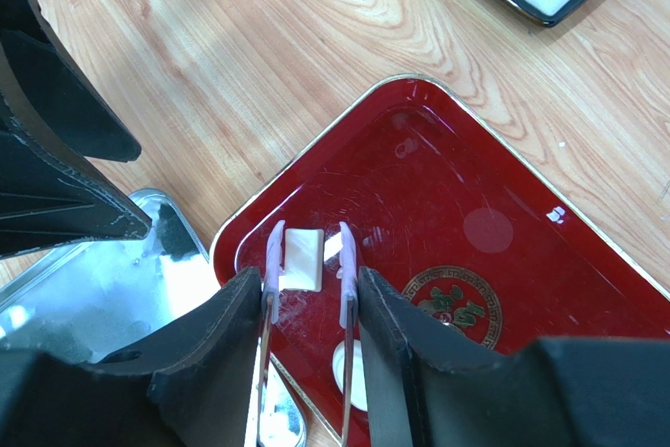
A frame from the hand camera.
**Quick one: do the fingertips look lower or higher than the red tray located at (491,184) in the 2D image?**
lower

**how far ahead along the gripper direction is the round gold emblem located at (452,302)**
32mm

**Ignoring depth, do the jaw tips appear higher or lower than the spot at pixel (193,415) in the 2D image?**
higher

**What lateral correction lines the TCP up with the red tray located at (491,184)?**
right by 102mm

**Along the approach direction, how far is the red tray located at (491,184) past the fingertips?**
85mm

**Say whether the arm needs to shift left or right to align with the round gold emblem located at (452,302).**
right

